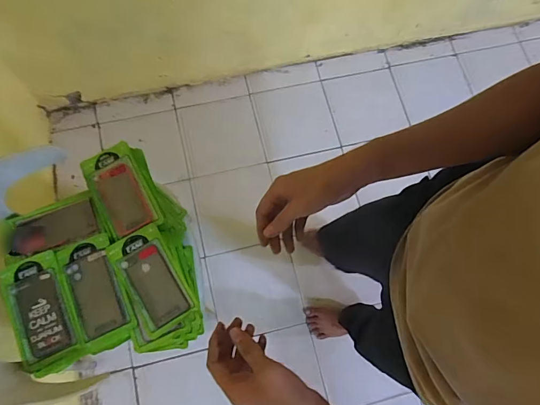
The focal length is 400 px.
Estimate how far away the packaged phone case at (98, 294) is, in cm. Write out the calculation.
Endpoints: (79, 241), (111, 332)
Real span ~ 19.5 cm
Apparent span = sqrt((111 - 79)**2 + (332 - 241)**2) = 96 px
Distance from the camera = focal length * real span / apparent span = 400 * 19.5 / 96 = 81.2 cm
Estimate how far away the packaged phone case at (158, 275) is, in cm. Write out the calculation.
Endpoints: (126, 237), (172, 330)
Real span ~ 21.1 cm
Apparent span = sqrt((172 - 126)**2 + (330 - 237)**2) = 104 px
Distance from the camera = focal length * real span / apparent span = 400 * 21.1 / 104 = 81.2 cm
